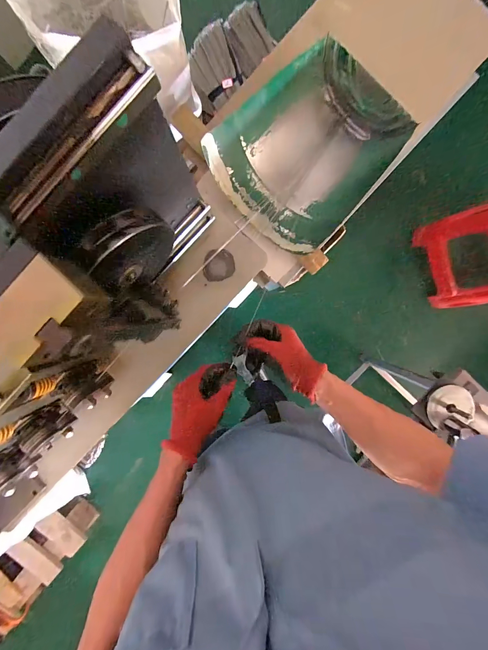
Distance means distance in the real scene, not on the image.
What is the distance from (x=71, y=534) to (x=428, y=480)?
142.5 centimetres

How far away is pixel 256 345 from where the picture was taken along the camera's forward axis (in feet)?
1.536

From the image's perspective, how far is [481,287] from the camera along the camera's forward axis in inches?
40.16

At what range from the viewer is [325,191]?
70.3cm

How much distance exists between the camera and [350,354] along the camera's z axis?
1371 mm

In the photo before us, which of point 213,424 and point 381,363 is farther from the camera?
point 381,363

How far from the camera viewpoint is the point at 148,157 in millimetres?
470

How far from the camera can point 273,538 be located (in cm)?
24.2

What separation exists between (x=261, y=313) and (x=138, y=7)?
1.025m

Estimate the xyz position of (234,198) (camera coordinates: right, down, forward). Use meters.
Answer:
(-0.023, -0.300, 0.703)

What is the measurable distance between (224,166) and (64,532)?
1477 mm

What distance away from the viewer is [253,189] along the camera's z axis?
0.712m

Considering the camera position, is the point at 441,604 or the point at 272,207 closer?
the point at 441,604

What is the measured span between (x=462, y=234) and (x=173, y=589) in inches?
48.98

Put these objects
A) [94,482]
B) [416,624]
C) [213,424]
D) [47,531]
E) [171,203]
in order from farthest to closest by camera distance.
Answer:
[94,482] > [47,531] > [171,203] > [213,424] > [416,624]

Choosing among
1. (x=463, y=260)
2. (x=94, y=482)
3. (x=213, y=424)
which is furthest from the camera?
(x=94, y=482)

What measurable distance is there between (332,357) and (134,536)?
119.0cm

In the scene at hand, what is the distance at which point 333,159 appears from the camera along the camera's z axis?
28.25 inches

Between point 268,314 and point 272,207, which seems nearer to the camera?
point 272,207

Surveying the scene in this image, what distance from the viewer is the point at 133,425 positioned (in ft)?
4.608

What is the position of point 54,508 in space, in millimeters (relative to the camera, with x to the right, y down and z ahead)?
(-715, 693, 1119)

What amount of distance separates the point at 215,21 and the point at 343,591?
4.500 feet

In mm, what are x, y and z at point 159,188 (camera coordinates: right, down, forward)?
(-142, -230, 499)
